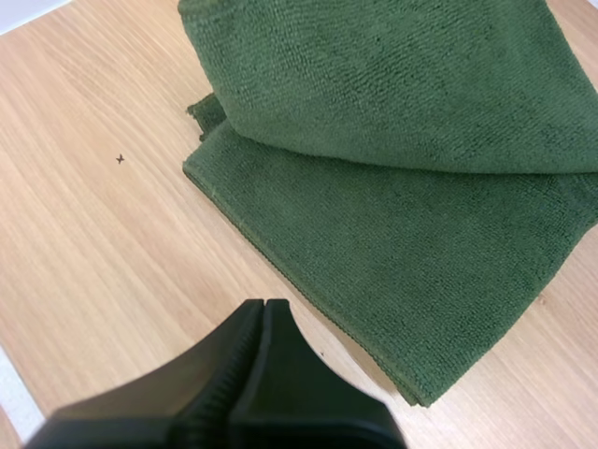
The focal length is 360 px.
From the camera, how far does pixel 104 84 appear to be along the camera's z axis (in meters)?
0.220

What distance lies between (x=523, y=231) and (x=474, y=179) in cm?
3.8

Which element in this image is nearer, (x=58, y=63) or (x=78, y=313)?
(x=78, y=313)

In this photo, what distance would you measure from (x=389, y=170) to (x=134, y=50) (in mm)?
177

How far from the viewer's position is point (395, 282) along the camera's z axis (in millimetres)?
183

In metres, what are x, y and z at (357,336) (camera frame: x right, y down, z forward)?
(0.025, 0.055, 0.176)

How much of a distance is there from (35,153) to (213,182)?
0.351ft

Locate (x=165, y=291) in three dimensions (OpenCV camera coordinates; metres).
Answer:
(-0.073, 0.036, 0.190)

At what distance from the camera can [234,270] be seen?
0.195 meters

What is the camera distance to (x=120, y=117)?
21.5cm

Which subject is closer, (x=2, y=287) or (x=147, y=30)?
(x=2, y=287)

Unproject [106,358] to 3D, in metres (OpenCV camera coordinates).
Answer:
(-0.099, 0.068, 0.179)

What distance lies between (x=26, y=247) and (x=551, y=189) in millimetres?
287

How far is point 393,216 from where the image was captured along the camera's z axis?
19.5cm

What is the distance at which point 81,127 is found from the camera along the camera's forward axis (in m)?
0.211

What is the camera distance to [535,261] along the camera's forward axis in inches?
7.45

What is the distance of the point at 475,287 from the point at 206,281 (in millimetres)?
139

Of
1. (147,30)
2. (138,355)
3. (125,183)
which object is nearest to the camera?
(138,355)

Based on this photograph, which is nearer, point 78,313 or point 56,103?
point 78,313

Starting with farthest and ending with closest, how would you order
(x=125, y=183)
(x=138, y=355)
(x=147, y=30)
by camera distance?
(x=147, y=30) > (x=125, y=183) > (x=138, y=355)

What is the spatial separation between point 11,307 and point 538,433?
27.5 cm

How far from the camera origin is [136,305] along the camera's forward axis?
0.187 meters

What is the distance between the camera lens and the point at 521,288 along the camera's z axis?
0.607 feet
